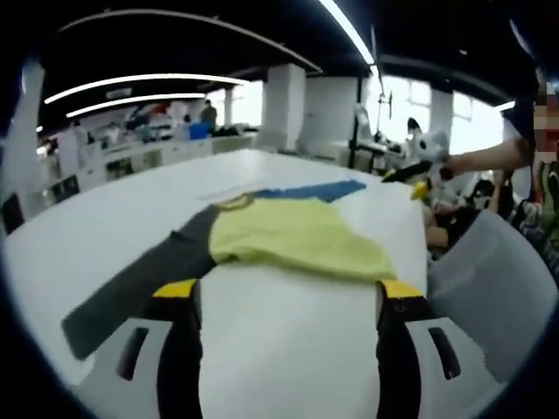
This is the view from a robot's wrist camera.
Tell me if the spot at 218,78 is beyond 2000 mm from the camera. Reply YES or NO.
YES
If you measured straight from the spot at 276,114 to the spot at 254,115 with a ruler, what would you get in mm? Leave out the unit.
1013
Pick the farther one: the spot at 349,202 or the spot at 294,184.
spot at 294,184
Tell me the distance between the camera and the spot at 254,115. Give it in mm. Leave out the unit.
4897
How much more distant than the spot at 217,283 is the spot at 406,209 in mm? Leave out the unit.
272
